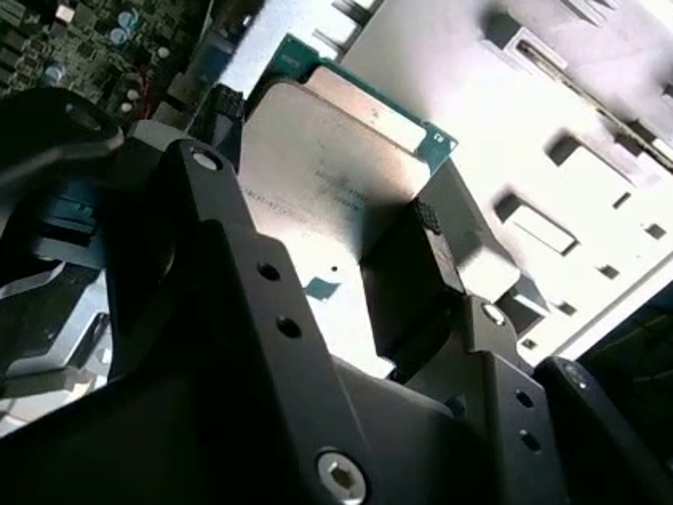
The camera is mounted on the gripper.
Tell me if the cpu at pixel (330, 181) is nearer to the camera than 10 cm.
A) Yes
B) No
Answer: B)
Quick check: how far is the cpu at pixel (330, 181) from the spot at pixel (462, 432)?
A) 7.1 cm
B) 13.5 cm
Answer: A)
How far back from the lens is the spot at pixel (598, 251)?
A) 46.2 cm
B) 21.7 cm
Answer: A)
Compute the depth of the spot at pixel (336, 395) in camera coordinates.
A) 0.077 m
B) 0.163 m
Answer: A)
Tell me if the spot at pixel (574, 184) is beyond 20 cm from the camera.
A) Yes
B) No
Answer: A)
